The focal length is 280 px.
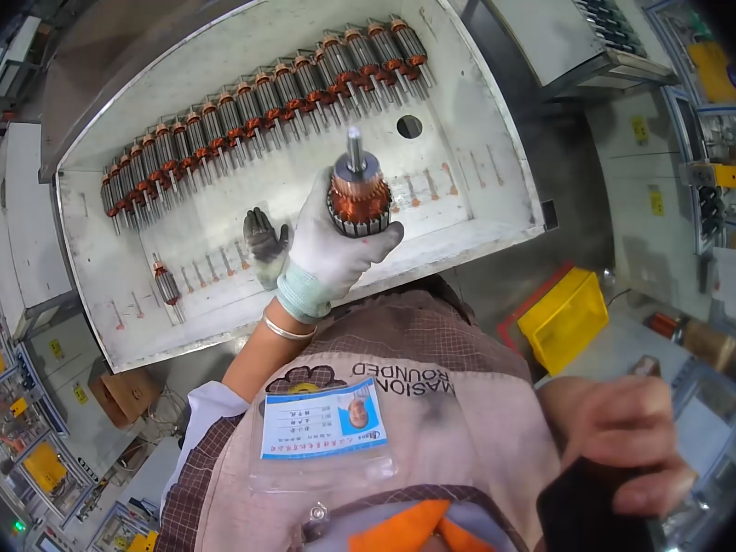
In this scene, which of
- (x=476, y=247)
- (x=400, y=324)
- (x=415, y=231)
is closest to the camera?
(x=400, y=324)

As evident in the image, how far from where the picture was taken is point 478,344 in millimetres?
266

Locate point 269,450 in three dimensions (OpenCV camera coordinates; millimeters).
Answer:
(-67, 119, 158)

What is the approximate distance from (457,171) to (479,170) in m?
0.13

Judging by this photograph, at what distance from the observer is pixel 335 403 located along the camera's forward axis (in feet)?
0.62

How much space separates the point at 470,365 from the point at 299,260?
182mm

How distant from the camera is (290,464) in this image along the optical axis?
0.15 meters

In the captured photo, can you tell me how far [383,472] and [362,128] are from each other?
0.73 meters

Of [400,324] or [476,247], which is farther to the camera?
[476,247]

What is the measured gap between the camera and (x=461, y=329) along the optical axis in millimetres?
289

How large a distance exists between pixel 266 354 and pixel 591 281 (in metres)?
1.75

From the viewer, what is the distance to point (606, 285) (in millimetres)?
1523

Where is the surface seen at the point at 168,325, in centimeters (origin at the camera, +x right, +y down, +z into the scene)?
(-66.8, 16.2, 76.9)

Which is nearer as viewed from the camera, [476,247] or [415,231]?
[476,247]

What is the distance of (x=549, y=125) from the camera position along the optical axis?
125.0 centimetres

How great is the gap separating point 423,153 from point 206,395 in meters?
0.71

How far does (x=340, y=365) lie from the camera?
226 mm

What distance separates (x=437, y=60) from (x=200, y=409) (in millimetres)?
757

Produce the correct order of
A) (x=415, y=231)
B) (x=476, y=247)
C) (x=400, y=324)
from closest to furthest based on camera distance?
1. (x=400, y=324)
2. (x=476, y=247)
3. (x=415, y=231)

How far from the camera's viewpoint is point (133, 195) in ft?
1.89

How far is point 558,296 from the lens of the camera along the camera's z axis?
1356 millimetres

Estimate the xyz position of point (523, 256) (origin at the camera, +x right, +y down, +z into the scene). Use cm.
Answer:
(81.6, -10.6, 133.3)
